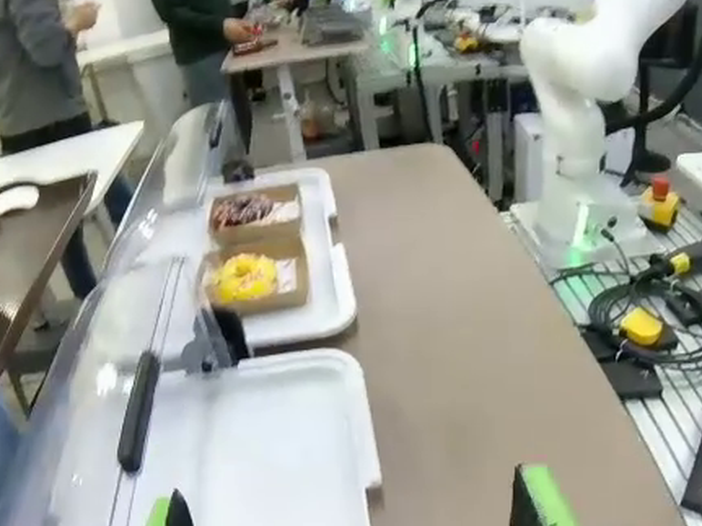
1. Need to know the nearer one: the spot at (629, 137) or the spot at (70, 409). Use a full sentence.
Of the spot at (629, 137) and the spot at (70, 409), the lower depth value goes to the spot at (70, 409).
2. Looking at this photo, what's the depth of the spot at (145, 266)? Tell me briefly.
The depth of the spot at (145, 266) is 48.6 centimeters.
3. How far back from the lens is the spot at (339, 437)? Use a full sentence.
From the viewpoint of this photo, the spot at (339, 437) is 53.3 centimeters away.
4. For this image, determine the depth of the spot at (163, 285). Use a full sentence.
Measured from the camera, the spot at (163, 285) is 44.9 centimeters away.
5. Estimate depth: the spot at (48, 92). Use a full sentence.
The estimated depth of the spot at (48, 92) from the camera is 155.9 centimeters.
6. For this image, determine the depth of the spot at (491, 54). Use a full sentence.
The spot at (491, 54) lies at roughly 238.0 centimeters from the camera.
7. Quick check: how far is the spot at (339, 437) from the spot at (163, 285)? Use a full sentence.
Measured in 3D, the distance from the spot at (339, 437) to the spot at (163, 285) is 21.8 centimeters.
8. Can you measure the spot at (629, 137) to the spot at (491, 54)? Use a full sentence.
Measured in 3D, the distance from the spot at (629, 137) to the spot at (491, 54) is 67.3 centimeters.
